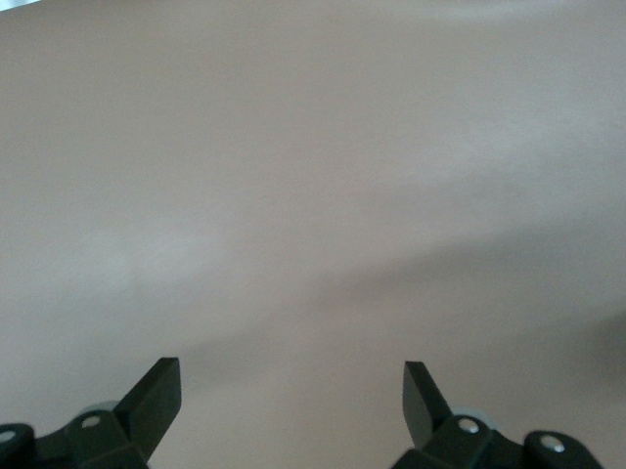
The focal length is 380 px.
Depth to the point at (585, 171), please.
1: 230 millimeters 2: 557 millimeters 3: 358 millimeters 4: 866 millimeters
3

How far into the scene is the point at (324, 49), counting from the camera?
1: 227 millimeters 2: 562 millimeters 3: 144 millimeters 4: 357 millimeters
4

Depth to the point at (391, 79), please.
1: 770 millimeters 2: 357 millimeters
2

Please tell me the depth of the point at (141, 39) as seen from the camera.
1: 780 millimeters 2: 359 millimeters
2

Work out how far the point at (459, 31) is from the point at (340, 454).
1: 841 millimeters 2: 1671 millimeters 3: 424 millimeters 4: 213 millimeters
3

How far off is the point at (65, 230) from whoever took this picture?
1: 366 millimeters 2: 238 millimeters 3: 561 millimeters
1

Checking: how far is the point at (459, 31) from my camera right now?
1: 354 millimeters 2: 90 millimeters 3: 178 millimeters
1

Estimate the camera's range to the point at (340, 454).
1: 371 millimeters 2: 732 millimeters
1

